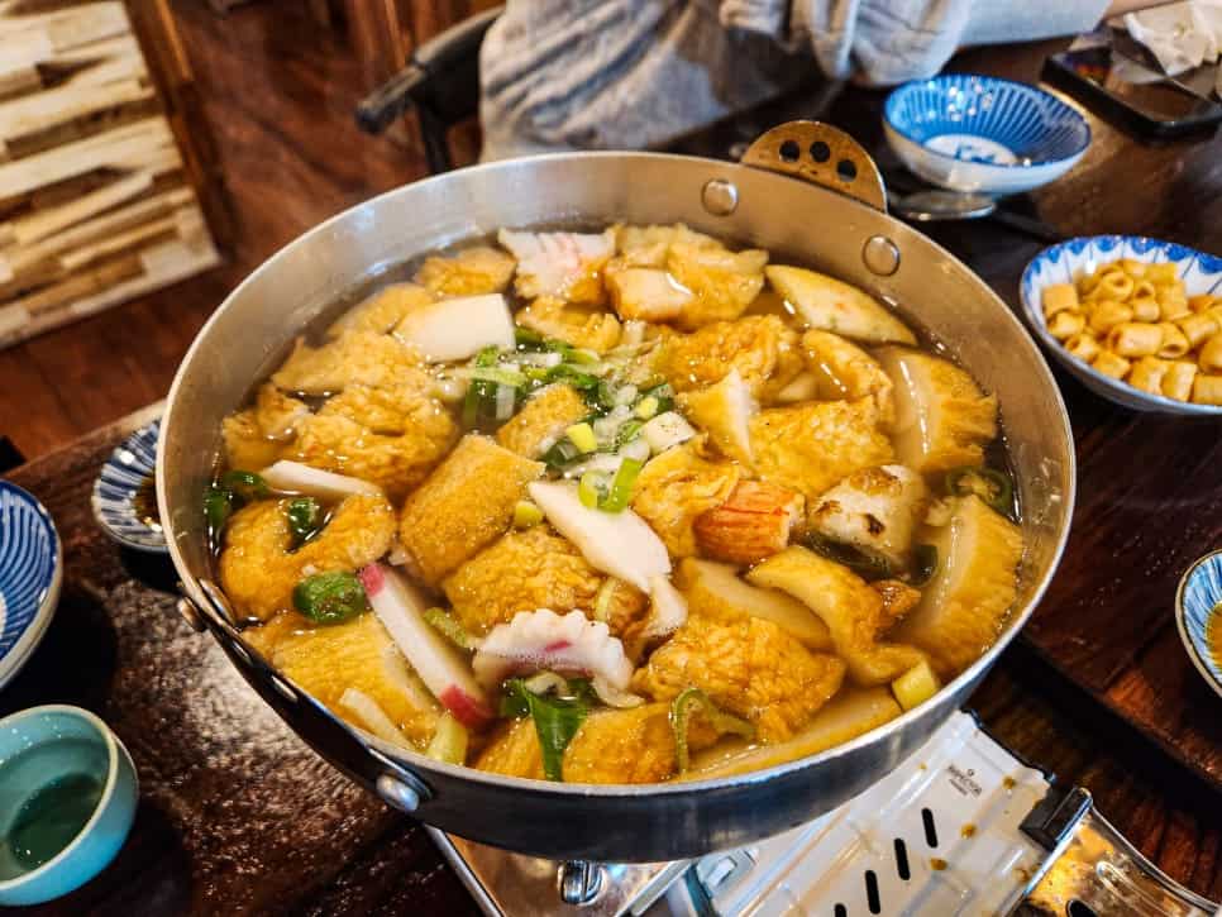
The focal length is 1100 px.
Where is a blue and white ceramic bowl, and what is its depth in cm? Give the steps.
Location: (984, 134)
Edges: (883, 122), (1088, 144)
Apparent span = √((1088 - 883)² + (144 - 122)²) = 206 px
Real span ≈ 10.7 cm
Depth = focal length · real span / apparent span = 1100 · 10.7 / 206 = 57.1 cm
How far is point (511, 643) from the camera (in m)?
0.319
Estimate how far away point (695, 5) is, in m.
0.580
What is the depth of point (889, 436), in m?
0.393
